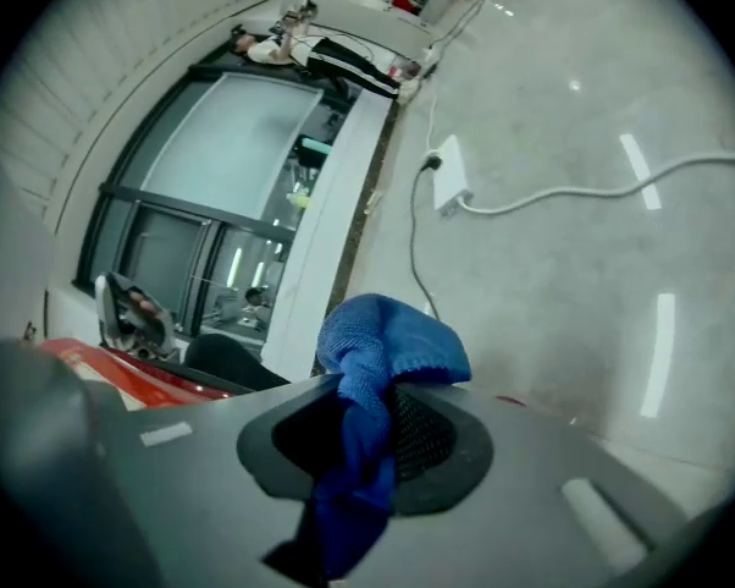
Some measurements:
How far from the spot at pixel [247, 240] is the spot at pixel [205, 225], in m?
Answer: I'd say 0.34 m.
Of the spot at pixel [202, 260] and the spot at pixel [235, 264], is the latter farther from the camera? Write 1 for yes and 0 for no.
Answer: 1
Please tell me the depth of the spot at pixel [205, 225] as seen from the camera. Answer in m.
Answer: Close to 1.05 m.
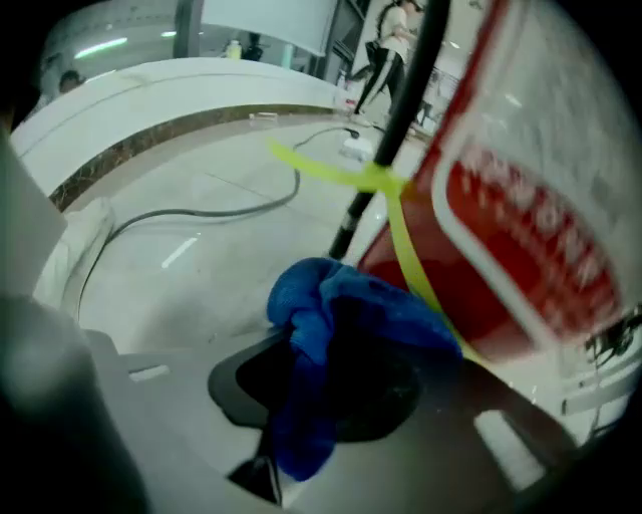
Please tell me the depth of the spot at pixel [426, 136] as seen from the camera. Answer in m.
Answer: Close to 2.11 m.
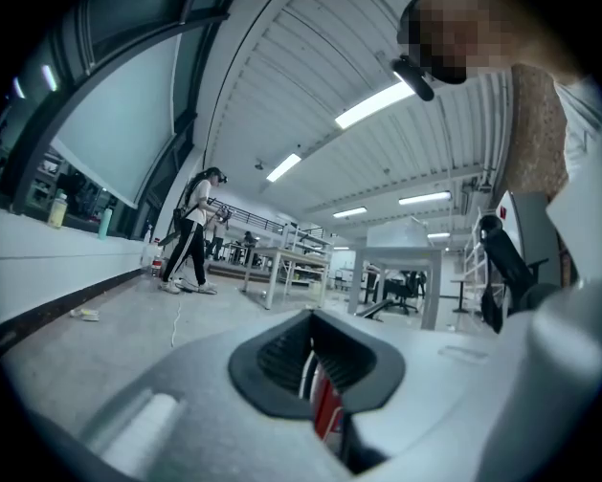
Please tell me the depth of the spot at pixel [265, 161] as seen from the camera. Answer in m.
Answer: Close to 3.05 m.
